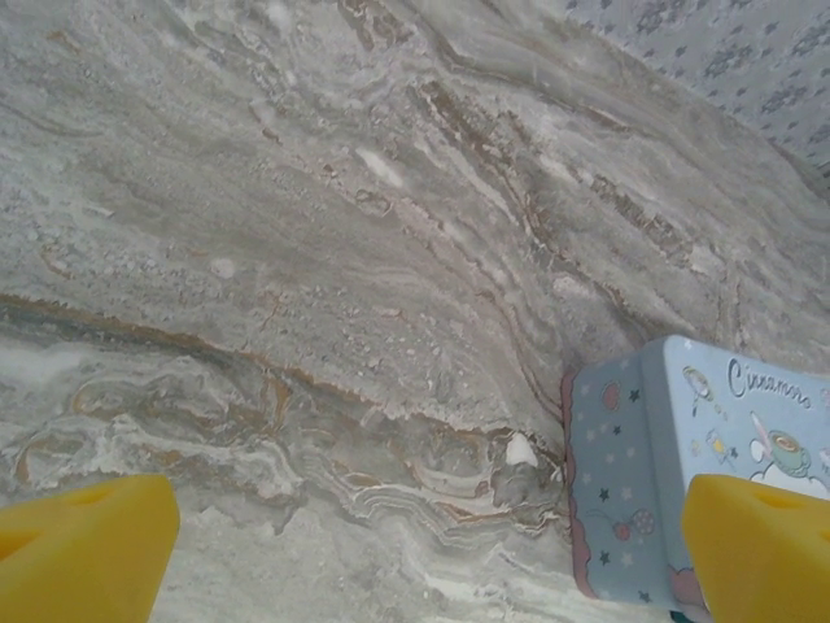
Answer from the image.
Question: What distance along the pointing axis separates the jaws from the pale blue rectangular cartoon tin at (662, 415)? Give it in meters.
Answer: 0.129 meters.

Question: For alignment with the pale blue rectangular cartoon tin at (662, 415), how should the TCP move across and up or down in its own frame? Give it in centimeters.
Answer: Go 11.2 centimeters right and 7.7 centimeters down.

